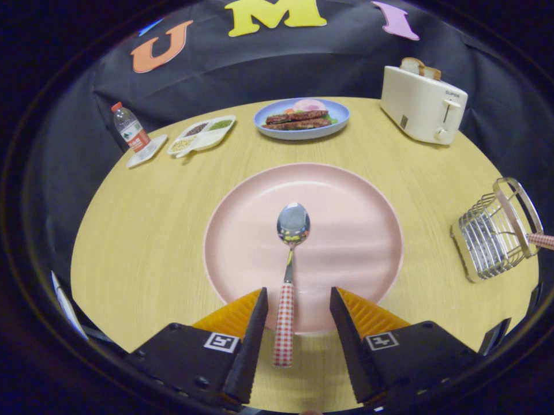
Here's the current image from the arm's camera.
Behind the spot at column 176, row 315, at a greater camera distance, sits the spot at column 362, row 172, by 89mm.
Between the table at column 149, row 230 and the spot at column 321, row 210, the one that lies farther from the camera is the table at column 149, row 230.
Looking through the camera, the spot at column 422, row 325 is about 52mm away.
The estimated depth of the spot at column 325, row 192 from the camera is 223mm.
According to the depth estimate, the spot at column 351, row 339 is 68mm from the camera.
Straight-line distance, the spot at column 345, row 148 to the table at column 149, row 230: 367mm.
